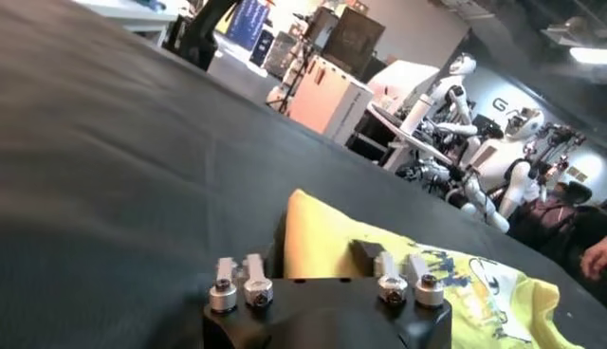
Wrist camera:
| closest between pixel (588, 31) and pixel (106, 191) | Pixel (106, 191). |
| pixel (444, 46) to pixel (106, 191) dist | 838.6 cm. |
| lens-to-pixel (437, 31) distance | 710.1 cm. |
| distance from camera to pixel (320, 175) | 42.0 cm. |
| lens-to-pixel (92, 101) distance | 27.8 cm. |
| real distance pixel (182, 192) to pixel (320, 175) | 21.6 cm. |
